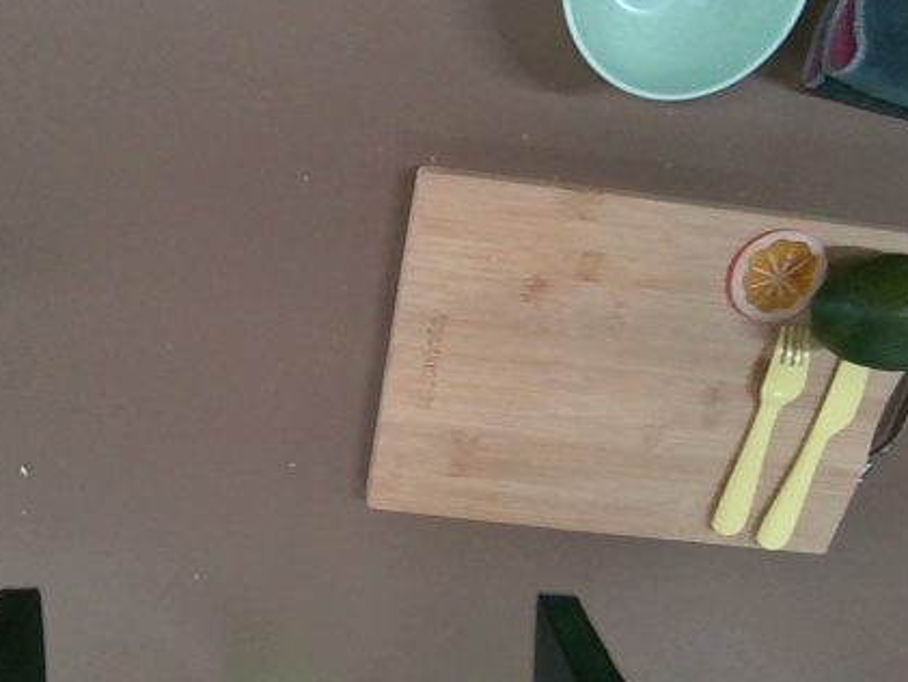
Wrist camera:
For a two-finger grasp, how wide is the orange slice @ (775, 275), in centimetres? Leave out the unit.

5.6

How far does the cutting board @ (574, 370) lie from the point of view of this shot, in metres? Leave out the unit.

0.528

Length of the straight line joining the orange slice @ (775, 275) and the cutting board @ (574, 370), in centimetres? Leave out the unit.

13.0

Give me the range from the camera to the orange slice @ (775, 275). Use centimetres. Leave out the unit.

49.4

